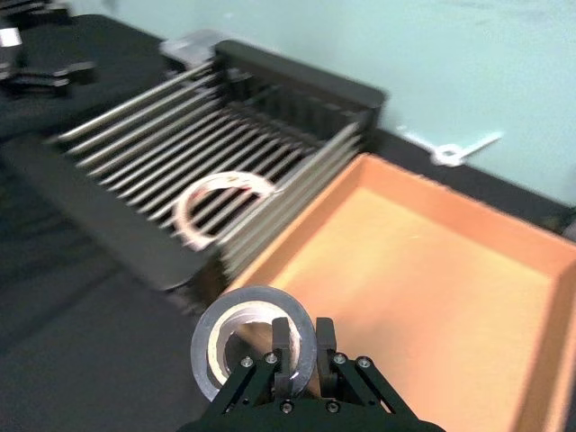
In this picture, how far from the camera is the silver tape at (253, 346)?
Maybe 0.259m.

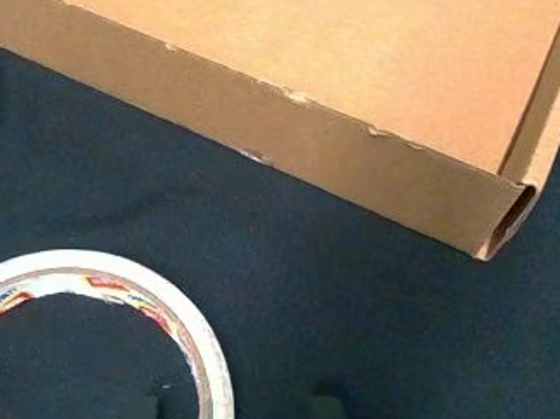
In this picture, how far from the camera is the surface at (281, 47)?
Maybe 0.260m.

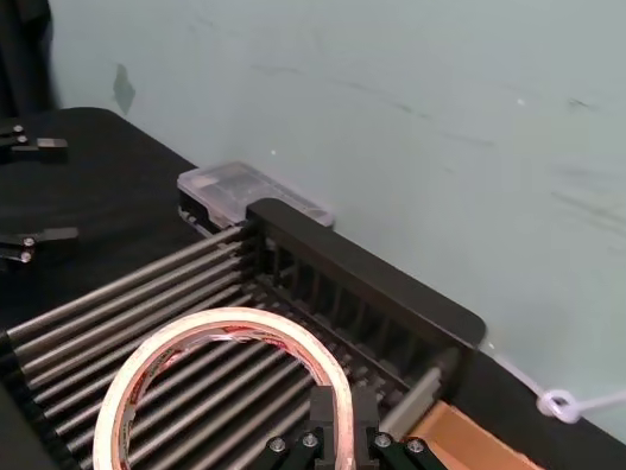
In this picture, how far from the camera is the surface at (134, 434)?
Maybe 0.296m.

